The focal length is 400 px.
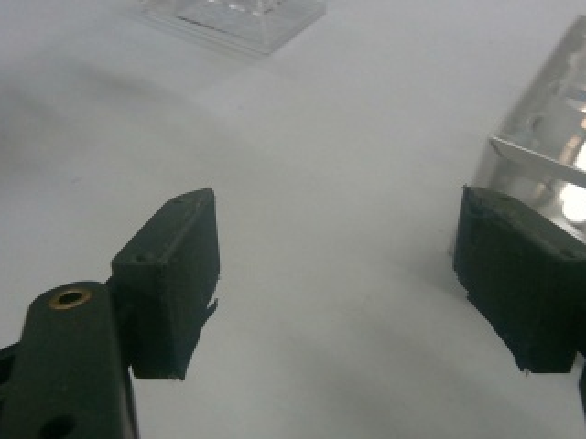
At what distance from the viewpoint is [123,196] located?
0.762 feet

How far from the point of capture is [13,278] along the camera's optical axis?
0.667 feet

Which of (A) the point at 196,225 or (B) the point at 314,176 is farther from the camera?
(B) the point at 314,176

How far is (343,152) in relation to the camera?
0.239 meters

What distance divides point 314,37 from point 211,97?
10.6 centimetres

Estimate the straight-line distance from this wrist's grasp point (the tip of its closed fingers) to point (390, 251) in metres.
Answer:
0.089

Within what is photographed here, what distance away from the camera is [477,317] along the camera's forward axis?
0.170 meters

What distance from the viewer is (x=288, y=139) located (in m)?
0.250

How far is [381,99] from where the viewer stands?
26.7cm

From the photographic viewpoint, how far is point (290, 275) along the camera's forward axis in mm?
191

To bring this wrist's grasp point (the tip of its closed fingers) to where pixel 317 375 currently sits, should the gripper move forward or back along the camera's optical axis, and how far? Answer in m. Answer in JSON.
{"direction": "forward", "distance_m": 0.049}

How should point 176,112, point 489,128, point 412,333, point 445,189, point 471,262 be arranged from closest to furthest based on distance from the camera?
1. point 471,262
2. point 412,333
3. point 445,189
4. point 489,128
5. point 176,112

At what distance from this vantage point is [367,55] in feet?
0.987

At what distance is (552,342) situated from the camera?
7.2 cm

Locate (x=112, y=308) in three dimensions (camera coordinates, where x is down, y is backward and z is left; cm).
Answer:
(1.5, -6.7, 3.0)

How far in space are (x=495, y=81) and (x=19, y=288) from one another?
1.021 feet

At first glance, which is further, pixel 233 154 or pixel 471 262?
pixel 233 154

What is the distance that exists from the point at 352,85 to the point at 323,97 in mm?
25

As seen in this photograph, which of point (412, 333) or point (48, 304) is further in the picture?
point (412, 333)

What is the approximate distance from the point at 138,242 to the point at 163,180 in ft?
0.555

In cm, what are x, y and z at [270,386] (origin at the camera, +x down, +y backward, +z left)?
(6.7, -16.0, 0.9)

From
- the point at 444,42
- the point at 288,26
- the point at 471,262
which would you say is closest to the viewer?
the point at 471,262

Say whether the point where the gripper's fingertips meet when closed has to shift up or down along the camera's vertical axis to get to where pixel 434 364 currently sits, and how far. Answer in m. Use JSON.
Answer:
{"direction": "down", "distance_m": 0.053}

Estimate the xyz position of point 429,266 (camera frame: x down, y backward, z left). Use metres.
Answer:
(0.022, -0.187, -0.065)

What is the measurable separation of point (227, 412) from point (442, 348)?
9.0cm

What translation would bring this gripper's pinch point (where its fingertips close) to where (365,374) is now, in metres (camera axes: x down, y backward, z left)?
(0.056, -0.048, -0.016)

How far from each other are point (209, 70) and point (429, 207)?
200 millimetres
